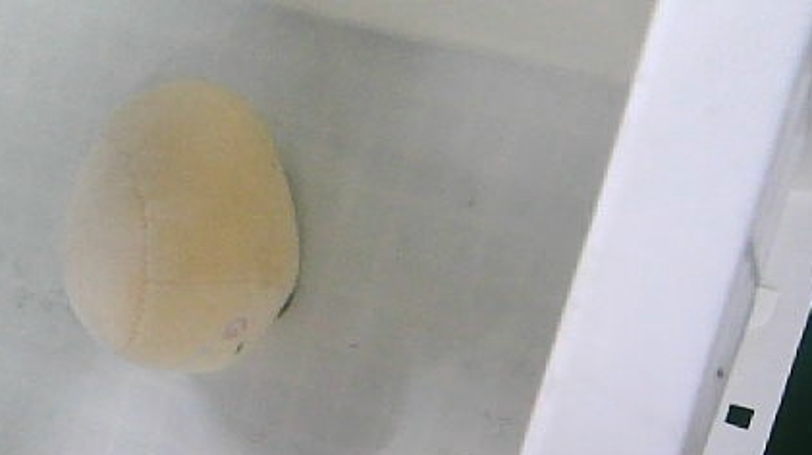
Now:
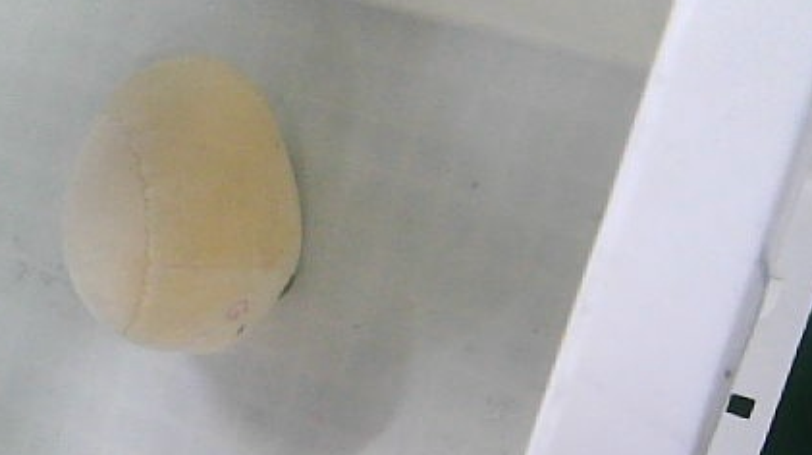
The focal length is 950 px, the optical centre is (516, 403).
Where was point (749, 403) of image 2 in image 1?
[747, 414]
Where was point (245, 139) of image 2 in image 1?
[243, 159]
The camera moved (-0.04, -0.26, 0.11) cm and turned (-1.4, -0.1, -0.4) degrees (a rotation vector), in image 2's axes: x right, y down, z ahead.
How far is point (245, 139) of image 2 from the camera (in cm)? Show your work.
Same point in image 1: (243, 159)
Lens distortion: small
Without the rotation = (243, 159) rotated by (1.4, 0.1, 0.4) degrees = (245, 132)
Shift in y = 132 - 139 = -7 px, too small to triangulate
Depth by eye ~ 29.8 cm
